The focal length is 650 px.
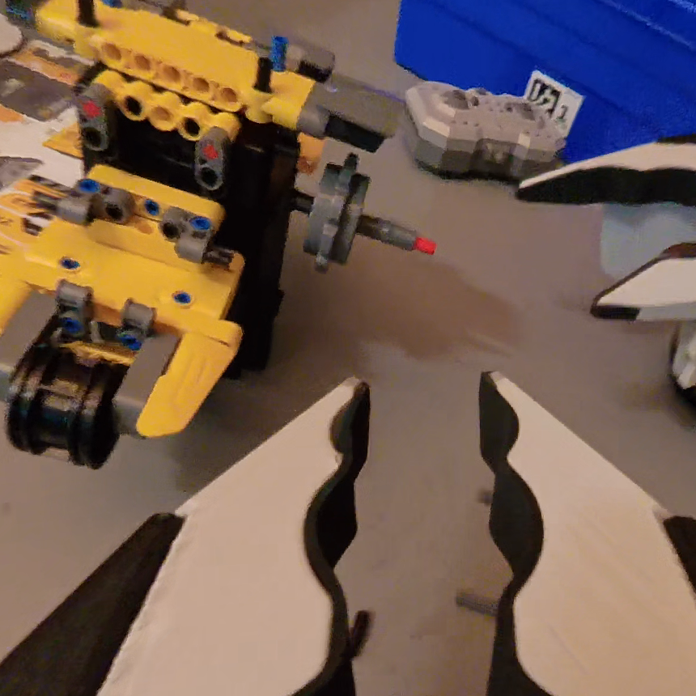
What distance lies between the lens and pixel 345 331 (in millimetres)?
321

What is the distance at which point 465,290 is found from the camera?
1.192 ft

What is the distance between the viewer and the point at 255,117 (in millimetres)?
208

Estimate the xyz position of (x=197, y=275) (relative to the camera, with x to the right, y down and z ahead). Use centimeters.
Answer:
(-4.4, -2.0, 21.8)

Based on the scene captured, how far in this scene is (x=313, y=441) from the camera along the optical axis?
11.2 centimetres

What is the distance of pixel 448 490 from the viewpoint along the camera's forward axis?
26.2 cm

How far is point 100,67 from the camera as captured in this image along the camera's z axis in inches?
8.43

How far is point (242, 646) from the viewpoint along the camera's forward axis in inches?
2.84

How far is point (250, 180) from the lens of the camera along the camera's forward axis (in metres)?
0.222

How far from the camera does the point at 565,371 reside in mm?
330
